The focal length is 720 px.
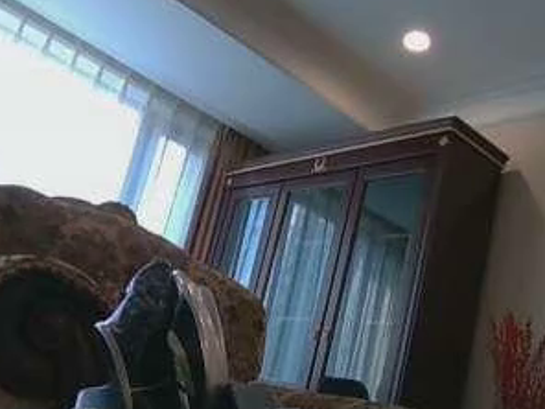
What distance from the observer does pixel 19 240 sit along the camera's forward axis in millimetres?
1667

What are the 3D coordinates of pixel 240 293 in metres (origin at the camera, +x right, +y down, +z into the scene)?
(-0.098, 0.265, 2.142)

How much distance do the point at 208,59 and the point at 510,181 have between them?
1577 mm

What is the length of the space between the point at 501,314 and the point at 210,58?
1.85 meters

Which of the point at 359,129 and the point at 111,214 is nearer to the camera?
the point at 111,214

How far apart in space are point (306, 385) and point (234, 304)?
133.6 centimetres

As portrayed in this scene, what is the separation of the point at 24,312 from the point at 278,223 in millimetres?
2934

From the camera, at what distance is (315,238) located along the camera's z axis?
12.340 feet

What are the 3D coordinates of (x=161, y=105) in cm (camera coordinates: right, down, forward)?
(-67.2, -59.2, 432.9)

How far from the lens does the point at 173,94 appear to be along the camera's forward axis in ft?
14.18

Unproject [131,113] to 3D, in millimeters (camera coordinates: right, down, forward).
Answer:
(-823, -534, 4180)

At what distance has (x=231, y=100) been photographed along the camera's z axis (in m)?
4.22

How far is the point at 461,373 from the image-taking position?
3.24m

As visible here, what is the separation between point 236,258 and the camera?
13.737 ft

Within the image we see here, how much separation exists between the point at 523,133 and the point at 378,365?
1.31 metres

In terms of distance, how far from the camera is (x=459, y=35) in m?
3.58

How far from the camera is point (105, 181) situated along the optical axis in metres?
4.04

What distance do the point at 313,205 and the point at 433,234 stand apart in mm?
796

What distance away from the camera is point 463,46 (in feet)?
11.97
